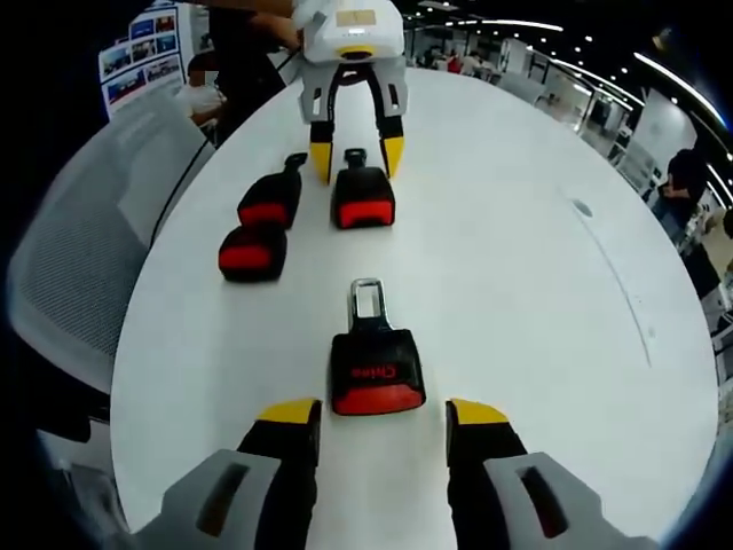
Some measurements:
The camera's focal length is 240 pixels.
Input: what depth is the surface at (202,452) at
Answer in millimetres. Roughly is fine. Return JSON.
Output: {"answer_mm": 105}
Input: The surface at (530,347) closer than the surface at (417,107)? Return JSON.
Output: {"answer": true}
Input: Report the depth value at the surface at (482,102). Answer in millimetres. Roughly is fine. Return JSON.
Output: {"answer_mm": 557}
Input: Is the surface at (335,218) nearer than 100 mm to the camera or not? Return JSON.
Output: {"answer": false}
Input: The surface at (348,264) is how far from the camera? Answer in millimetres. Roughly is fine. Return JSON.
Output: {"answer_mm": 192}
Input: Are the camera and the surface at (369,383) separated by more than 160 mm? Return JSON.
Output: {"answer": false}
